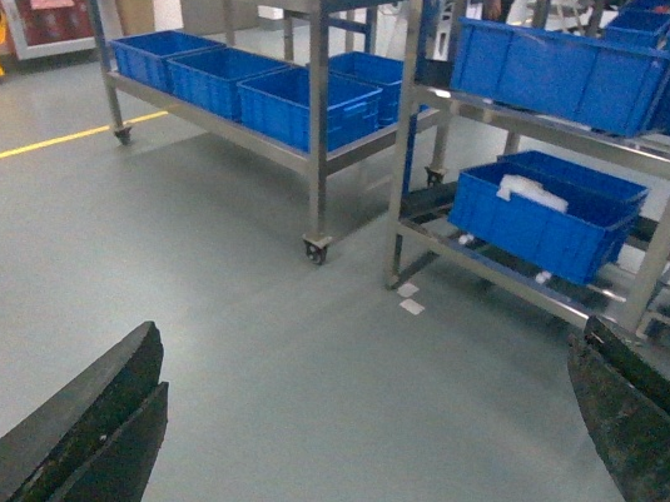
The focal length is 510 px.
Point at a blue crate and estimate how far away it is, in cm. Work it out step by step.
Location: (571, 244)
Opposite edges: (458, 183), (624, 240)
Span in the image = √((624 - 458)² + (240 - 183)²) = 176 px
Physical span ≈ 44.6 cm
Distance from the camera = focal length × physical span / span in the image = 510 × 44.6 / 176 = 129.2 cm
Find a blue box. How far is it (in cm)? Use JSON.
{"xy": [207, 76], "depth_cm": 185.9}
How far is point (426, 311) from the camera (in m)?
1.56
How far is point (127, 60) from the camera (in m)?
2.26
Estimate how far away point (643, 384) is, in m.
0.08
